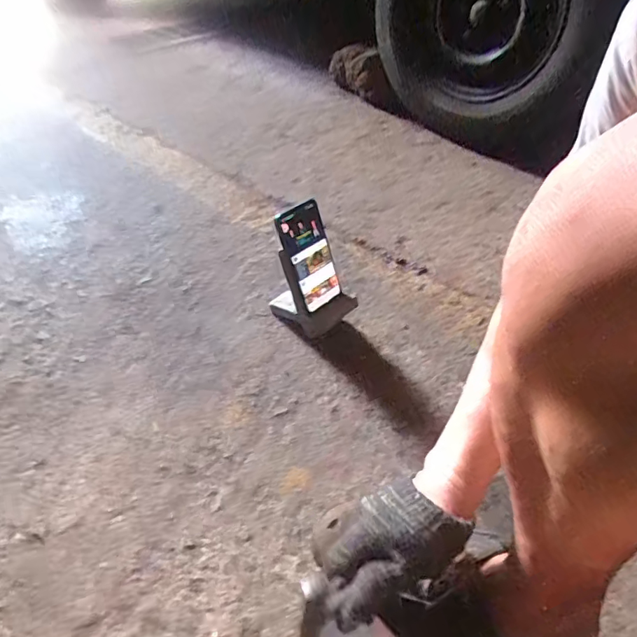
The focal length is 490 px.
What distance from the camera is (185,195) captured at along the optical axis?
1.112m

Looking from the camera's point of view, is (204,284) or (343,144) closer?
(204,284)

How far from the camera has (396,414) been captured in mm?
699

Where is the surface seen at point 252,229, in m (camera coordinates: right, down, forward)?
(-0.139, -0.185, 1.032)

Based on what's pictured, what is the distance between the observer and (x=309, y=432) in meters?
0.679

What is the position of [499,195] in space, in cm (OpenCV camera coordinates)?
(46.4, -31.5, 126.3)

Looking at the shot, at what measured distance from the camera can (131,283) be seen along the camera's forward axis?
87.4 centimetres

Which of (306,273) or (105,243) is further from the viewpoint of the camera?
(105,243)

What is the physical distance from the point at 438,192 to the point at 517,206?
0.200 meters

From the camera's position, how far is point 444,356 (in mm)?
802

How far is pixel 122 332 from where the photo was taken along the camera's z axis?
0.785 metres

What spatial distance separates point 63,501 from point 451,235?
2.932 ft

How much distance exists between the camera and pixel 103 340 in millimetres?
771

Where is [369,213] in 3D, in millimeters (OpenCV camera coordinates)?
(121, -248, 1161)

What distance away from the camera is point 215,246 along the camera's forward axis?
984 millimetres

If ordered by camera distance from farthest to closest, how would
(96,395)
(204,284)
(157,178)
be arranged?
(157,178) > (204,284) > (96,395)

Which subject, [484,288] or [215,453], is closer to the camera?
[215,453]

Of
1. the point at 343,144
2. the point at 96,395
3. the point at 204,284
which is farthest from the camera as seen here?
the point at 343,144

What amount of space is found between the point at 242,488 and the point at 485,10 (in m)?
1.323

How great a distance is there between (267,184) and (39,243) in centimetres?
50.3

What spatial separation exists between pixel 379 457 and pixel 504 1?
4.231ft

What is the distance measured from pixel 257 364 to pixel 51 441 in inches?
11.55

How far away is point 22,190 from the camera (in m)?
1.028
